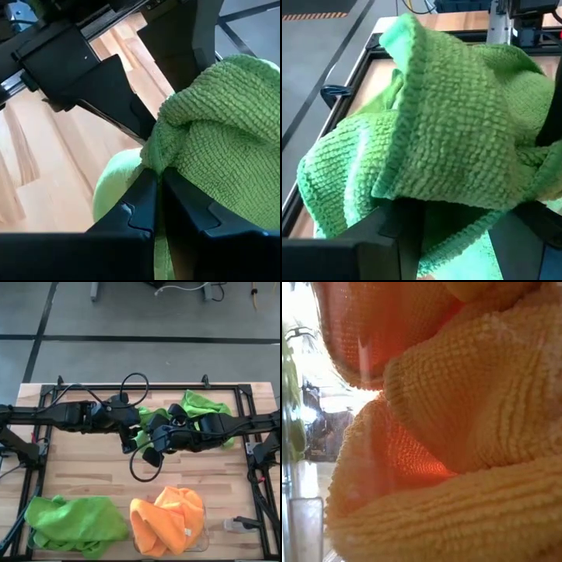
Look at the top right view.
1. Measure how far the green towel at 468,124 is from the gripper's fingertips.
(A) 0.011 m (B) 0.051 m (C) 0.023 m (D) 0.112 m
B
